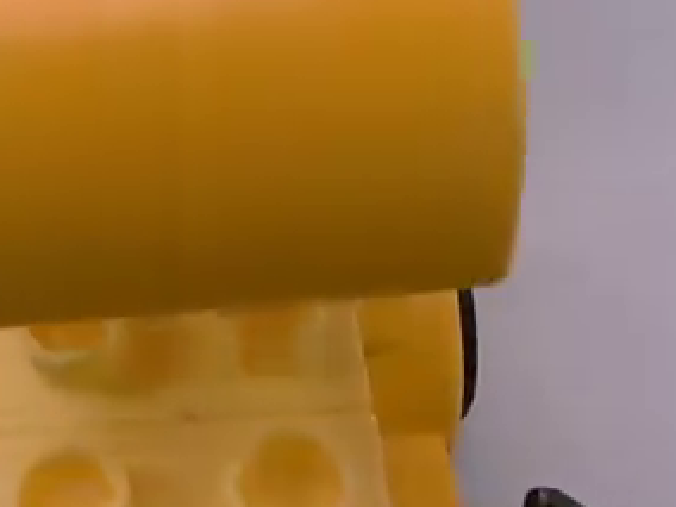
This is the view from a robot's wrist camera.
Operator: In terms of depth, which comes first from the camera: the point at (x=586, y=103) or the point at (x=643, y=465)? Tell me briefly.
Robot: the point at (x=643, y=465)
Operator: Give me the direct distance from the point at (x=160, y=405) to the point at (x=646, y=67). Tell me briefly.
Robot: Looks like 0.116m.
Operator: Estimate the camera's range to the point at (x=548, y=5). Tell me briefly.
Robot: The camera is 0.168m from the point at (x=548, y=5).
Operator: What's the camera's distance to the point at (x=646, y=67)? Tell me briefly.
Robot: Looks like 0.160m.
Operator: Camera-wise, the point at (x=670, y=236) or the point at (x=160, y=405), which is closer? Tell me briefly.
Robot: The point at (x=160, y=405) is the nearer one.
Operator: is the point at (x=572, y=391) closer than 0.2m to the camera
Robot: Yes
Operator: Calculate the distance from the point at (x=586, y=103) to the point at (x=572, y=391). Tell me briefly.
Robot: Estimated: 0.052m.
